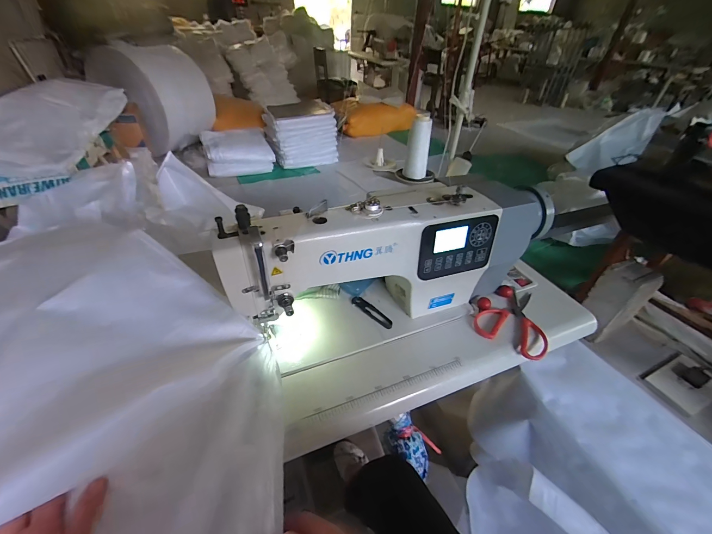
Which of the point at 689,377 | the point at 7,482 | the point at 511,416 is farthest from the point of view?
the point at 689,377

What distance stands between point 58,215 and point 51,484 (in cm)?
135.5

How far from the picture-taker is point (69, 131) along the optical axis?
5.965 ft

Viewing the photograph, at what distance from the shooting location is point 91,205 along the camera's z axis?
3.962 feet

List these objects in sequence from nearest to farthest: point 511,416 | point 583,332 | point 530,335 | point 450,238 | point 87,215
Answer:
point 450,238 → point 530,335 → point 583,332 → point 511,416 → point 87,215

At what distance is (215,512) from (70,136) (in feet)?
7.777

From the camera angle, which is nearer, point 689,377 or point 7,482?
point 7,482

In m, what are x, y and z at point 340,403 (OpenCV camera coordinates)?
(-0.023, 0.212, 0.475)

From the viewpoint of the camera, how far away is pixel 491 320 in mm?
614

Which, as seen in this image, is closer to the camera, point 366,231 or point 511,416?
point 366,231

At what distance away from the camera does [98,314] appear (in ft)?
1.493

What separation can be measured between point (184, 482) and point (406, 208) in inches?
18.66

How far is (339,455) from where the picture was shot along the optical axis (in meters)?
0.980

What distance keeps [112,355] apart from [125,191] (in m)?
1.396

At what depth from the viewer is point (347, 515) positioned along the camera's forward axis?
86.2 centimetres

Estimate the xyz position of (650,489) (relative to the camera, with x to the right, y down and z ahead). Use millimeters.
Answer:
(577, 435, 599)

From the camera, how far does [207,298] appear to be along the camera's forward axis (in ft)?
1.779

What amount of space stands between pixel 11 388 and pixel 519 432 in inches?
37.53

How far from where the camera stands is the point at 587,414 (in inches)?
27.77

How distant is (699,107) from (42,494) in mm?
2054

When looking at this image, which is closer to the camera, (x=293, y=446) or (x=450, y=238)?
(x=293, y=446)

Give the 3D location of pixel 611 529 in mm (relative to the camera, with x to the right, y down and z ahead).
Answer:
(511, 524, 611)

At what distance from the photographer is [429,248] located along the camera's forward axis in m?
0.506
